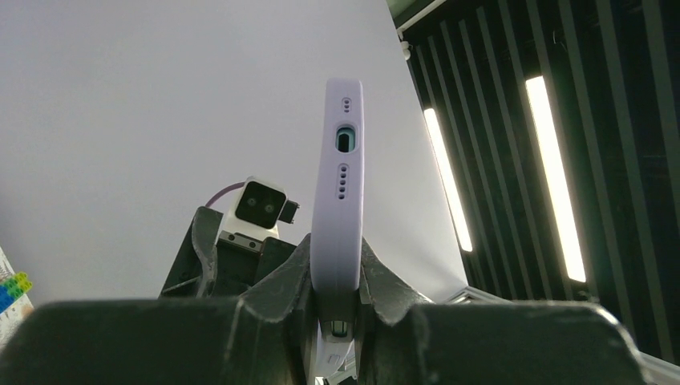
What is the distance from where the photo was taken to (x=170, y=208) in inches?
28.72

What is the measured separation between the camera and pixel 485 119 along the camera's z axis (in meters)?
2.184

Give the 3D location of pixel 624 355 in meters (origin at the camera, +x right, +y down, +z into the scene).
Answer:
(0.026, 0.015, 0.031)

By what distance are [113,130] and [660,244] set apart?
2.158 meters

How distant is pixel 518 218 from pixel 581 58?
1.100 metres

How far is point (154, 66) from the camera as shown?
704 mm

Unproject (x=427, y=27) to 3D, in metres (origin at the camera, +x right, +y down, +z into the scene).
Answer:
(0.593, -1.172, 2.384)

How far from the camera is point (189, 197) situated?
0.742 meters

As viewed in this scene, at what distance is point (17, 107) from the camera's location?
24.71 inches

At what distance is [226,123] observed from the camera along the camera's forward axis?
2.494ft

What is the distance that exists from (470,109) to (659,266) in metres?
1.306

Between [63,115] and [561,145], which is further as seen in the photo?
[561,145]

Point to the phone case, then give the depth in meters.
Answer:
[340,184], 0.096 meters

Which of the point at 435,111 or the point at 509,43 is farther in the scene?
the point at 435,111

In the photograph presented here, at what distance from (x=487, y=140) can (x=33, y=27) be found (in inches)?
91.29

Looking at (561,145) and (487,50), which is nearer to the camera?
(561,145)

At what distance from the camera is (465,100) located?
2.283 meters

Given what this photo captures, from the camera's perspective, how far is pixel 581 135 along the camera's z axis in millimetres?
1770
